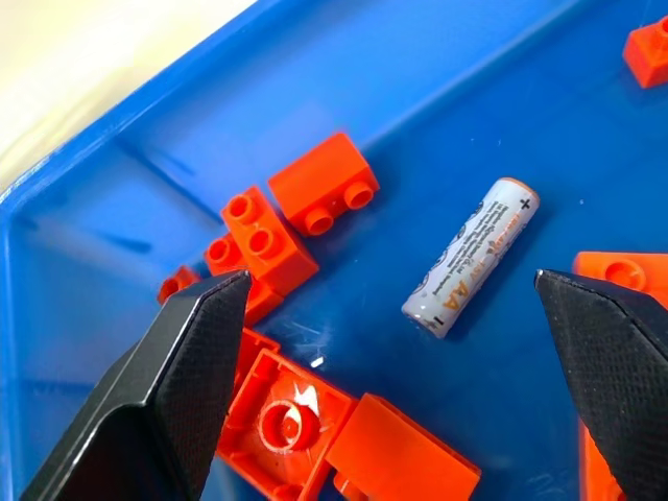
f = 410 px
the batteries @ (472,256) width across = 15 mm
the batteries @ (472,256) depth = 128 mm
